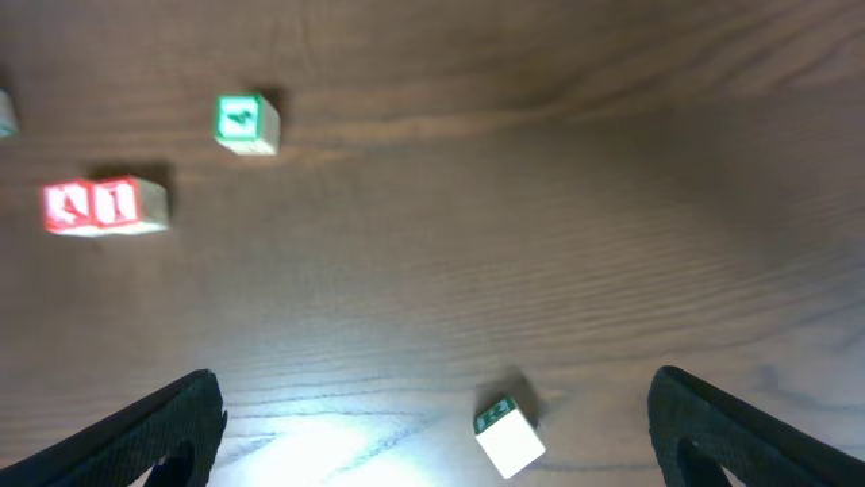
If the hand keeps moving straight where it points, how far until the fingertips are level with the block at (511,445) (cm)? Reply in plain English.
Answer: That'd be 11.2 cm.
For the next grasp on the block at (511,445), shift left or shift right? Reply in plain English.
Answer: Easy: right.
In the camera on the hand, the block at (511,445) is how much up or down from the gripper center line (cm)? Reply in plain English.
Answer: Target offset 14.4 cm down.
